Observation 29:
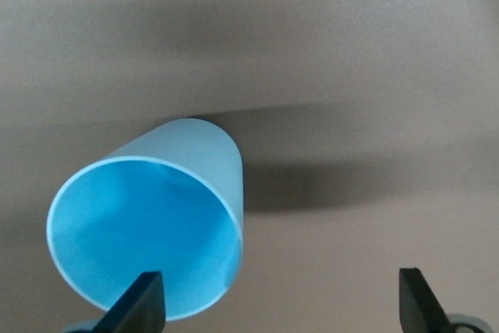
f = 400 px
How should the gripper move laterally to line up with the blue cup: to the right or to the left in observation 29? Left
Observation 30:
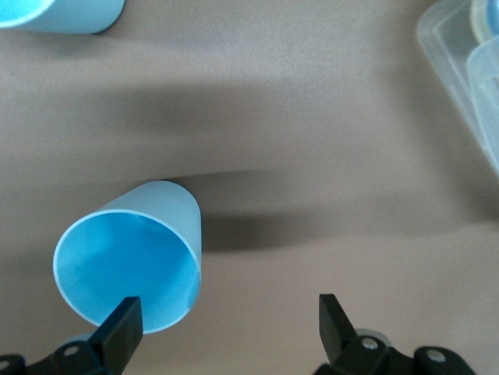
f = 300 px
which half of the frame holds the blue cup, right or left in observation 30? Left
